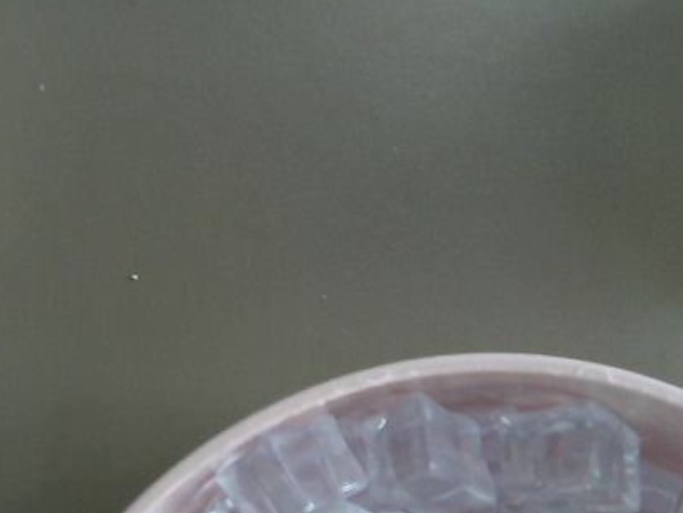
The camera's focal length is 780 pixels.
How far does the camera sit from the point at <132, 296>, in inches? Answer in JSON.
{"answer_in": 9.7}

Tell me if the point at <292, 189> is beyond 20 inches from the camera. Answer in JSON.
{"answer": false}

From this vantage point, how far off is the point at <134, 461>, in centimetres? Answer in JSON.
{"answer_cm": 24.1}

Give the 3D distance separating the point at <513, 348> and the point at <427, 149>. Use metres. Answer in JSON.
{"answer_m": 0.070}

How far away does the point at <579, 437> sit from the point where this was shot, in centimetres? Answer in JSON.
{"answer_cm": 17.7}

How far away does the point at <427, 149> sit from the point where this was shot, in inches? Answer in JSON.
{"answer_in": 10.2}

